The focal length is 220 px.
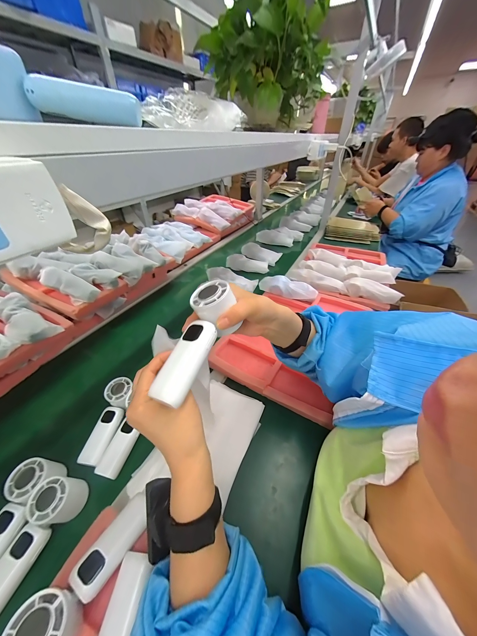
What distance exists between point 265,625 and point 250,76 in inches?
40.71

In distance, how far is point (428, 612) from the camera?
0.10 meters

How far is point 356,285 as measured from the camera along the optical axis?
738 millimetres

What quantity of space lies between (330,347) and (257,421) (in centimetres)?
21.0

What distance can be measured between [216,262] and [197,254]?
220 mm

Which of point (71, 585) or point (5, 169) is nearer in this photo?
point (5, 169)

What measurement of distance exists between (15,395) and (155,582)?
547 mm

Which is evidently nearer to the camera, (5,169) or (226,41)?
(5,169)

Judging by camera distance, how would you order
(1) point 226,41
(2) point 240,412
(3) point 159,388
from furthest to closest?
(1) point 226,41 → (2) point 240,412 → (3) point 159,388

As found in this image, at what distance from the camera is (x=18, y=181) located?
0.13 m

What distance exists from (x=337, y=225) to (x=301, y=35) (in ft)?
2.70

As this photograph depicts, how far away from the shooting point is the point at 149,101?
0.50 metres

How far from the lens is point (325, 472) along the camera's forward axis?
0.28m

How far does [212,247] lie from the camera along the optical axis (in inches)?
45.03

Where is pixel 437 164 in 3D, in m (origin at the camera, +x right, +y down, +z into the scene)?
(1.032, -0.794, 1.135)

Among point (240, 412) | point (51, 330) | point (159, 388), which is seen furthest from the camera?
point (51, 330)

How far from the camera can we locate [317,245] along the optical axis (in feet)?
3.61

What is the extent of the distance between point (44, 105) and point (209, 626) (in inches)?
19.09

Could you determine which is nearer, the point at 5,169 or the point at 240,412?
the point at 5,169

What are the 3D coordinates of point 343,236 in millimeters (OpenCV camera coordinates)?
(585, -451, 1216)

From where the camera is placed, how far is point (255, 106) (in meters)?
0.64

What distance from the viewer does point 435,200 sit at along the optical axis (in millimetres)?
1092

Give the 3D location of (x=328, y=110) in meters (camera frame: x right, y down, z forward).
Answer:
(0.527, -1.217, 1.285)
